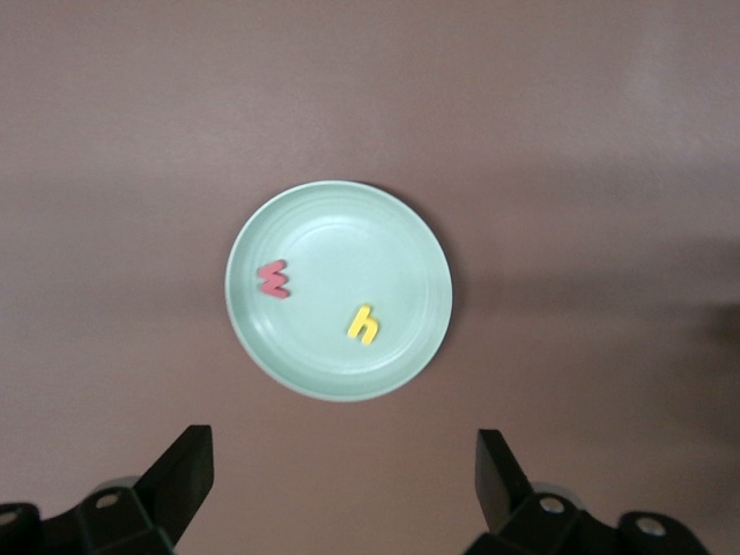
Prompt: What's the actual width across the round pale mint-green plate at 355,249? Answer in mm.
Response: 200

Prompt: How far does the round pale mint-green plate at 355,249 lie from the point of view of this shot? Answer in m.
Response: 0.402

